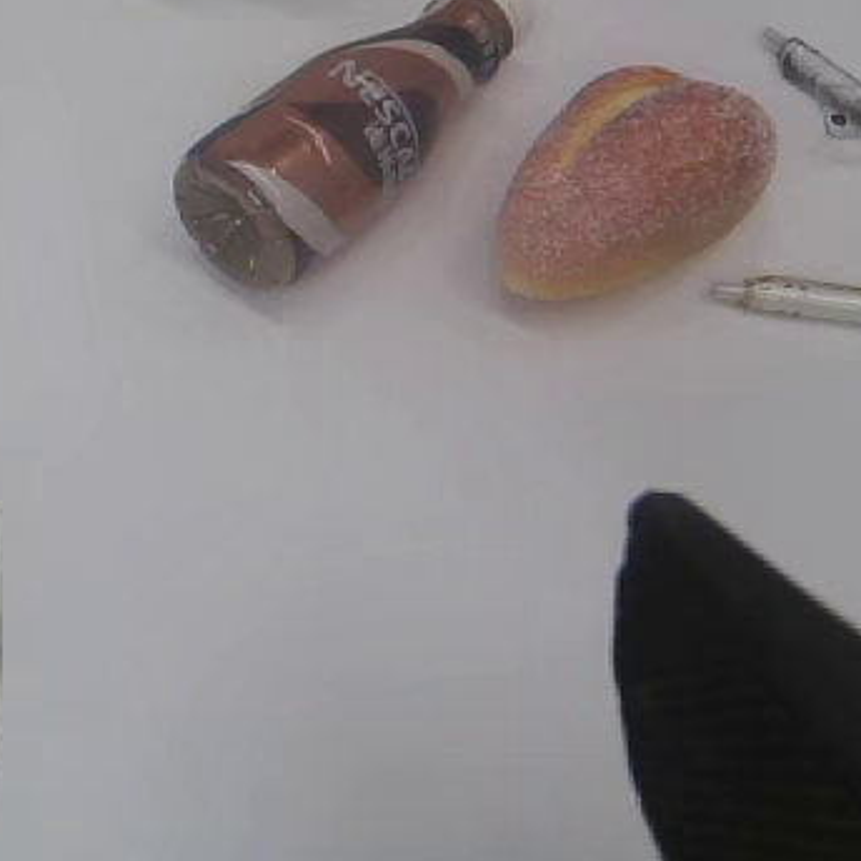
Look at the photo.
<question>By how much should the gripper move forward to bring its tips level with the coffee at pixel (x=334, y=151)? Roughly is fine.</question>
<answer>293 mm.</answer>
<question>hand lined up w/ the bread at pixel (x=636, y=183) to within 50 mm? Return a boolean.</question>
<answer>False</answer>
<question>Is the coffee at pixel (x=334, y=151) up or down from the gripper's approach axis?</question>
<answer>Down.</answer>
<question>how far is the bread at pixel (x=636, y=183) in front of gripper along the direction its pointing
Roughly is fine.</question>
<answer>277 mm.</answer>
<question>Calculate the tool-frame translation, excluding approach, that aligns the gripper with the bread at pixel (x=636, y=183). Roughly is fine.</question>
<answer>Right by 108 mm / down by 47 mm.</answer>
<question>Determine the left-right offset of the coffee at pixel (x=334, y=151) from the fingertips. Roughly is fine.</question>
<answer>Right by 12 mm.</answer>
